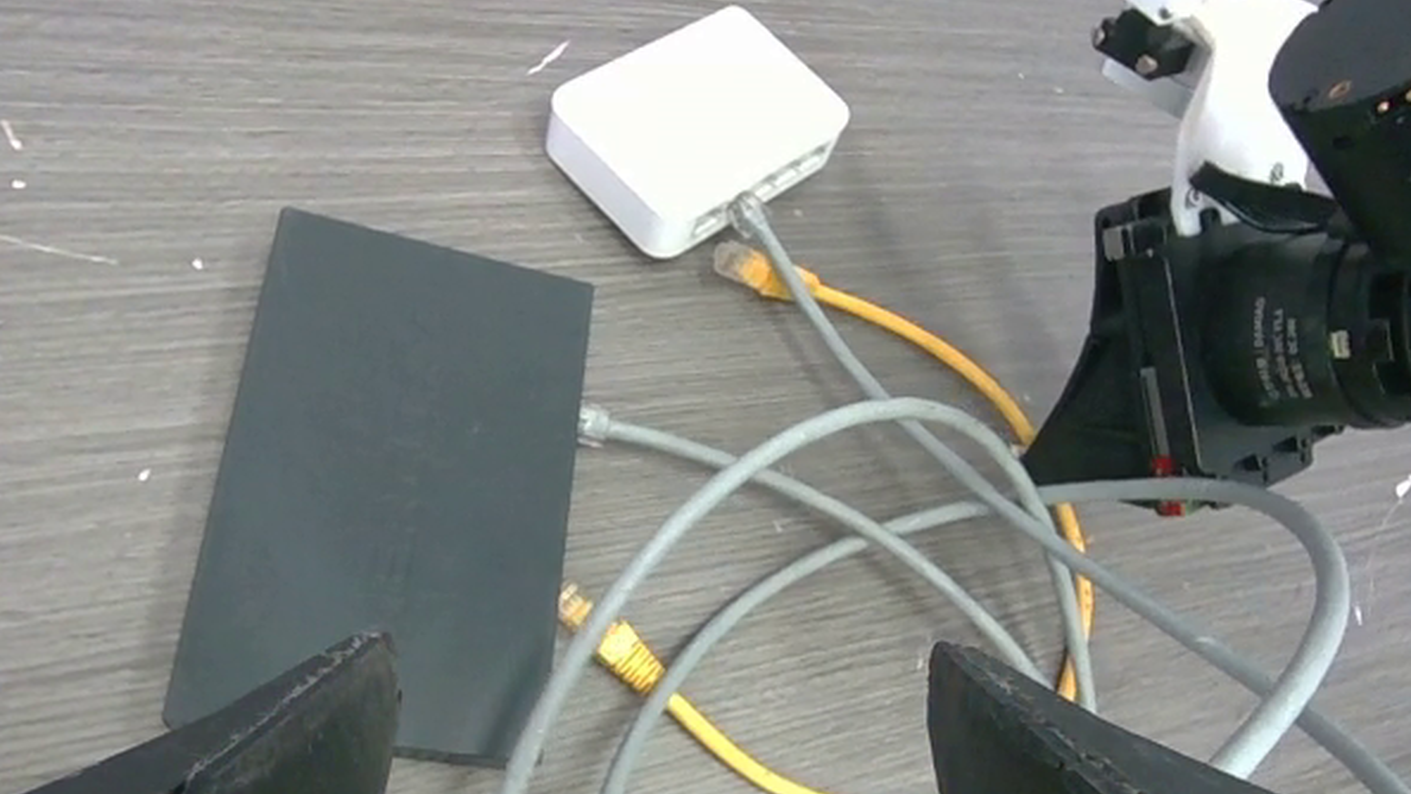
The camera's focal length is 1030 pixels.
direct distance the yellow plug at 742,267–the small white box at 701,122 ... 5.4 cm
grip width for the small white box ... 6.8 cm
